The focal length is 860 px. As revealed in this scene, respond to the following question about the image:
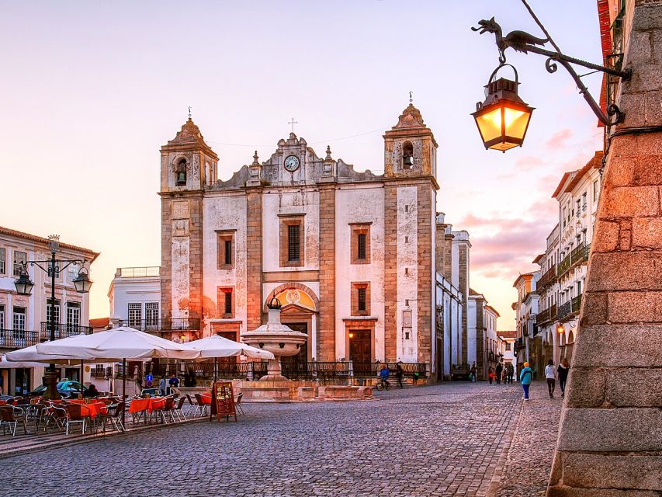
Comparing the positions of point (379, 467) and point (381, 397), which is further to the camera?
point (381, 397)

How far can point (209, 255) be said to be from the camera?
47.9m

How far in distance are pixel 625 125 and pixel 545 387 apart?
1191 inches

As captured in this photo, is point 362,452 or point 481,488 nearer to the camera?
point 481,488

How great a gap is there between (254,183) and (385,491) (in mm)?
40051

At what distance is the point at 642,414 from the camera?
5.95 m

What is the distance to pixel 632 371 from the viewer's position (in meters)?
6.02

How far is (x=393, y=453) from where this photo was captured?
1165 centimetres

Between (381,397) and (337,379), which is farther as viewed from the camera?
(337,379)

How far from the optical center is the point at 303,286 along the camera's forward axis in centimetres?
4672

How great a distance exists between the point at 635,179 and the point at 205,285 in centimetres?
4255

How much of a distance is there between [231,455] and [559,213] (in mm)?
40951

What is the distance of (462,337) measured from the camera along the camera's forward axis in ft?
227

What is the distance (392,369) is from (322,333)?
4604mm

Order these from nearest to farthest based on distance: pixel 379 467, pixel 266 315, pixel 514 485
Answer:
pixel 514 485
pixel 379 467
pixel 266 315

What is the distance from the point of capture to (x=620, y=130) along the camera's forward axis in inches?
248

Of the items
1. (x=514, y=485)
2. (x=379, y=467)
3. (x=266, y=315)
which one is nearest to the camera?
(x=514, y=485)

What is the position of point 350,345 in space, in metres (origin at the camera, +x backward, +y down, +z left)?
(-45.61, 5.12, -1.03)

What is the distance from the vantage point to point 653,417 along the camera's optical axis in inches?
233

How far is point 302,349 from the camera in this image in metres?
46.4

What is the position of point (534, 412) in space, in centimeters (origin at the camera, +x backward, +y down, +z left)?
(-1889, 362, -448)

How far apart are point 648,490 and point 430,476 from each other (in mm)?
3918

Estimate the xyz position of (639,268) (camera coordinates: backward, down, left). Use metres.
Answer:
(-6.13, 0.14, -2.21)
